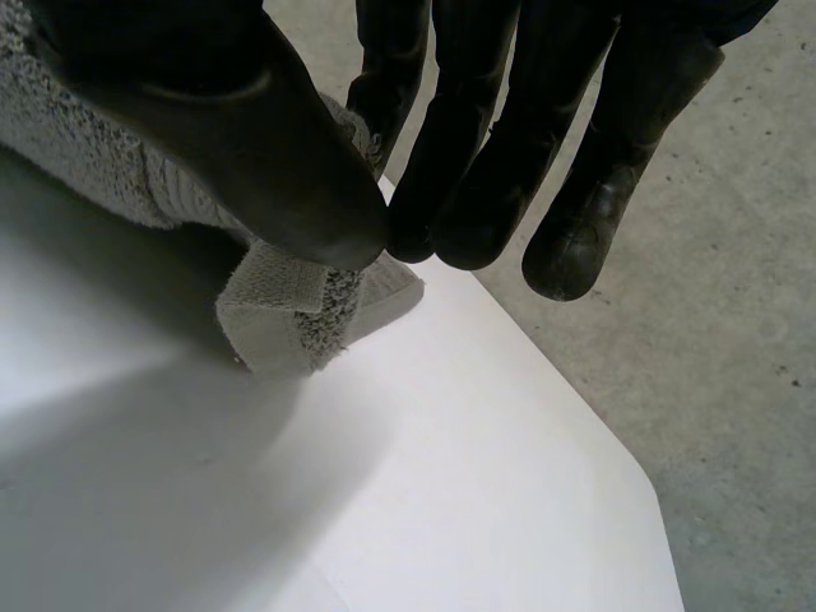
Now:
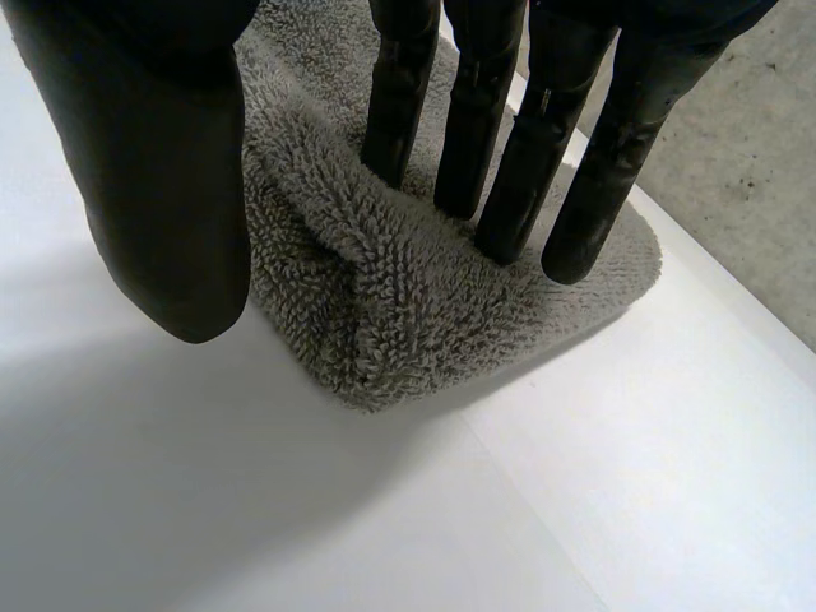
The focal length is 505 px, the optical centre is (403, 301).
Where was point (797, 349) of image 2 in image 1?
[504, 325]
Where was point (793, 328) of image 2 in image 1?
[509, 310]
